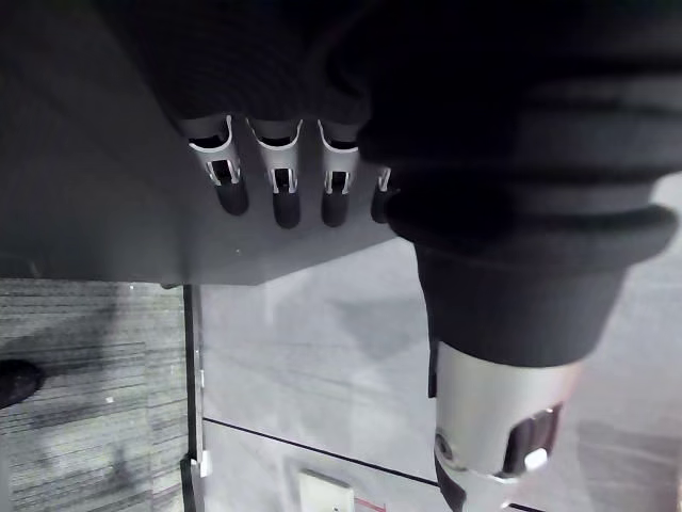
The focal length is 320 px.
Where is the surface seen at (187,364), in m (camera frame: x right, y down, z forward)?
(-0.381, 0.229, 0.756)

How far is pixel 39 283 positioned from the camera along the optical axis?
572 millimetres

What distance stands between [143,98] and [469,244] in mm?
82

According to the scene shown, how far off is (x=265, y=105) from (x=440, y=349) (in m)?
0.076

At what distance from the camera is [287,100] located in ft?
0.224

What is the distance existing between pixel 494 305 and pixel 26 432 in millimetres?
803

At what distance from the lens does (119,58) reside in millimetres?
65

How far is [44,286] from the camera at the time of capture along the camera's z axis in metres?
0.581

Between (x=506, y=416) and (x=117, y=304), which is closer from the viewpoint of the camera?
(x=506, y=416)

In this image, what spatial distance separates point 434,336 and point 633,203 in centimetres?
5.5

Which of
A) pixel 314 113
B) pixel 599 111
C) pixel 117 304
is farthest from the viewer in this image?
pixel 117 304

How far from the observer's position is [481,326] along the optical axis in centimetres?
7.3

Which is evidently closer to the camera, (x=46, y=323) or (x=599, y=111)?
(x=599, y=111)

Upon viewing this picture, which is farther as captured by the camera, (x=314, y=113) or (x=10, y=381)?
(x=10, y=381)

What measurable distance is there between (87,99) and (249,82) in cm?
4.7

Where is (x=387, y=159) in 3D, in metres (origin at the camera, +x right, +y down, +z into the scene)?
(0.008, -0.022, 0.066)

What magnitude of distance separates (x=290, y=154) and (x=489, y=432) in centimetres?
11.6

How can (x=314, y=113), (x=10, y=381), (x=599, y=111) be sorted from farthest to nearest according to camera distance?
(x=10, y=381)
(x=314, y=113)
(x=599, y=111)

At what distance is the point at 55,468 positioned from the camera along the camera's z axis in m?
0.566

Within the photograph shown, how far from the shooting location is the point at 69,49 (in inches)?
2.42

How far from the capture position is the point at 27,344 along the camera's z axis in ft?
1.824

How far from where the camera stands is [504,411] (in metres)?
0.084

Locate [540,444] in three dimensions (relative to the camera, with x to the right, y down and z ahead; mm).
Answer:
(54, 51, 92)
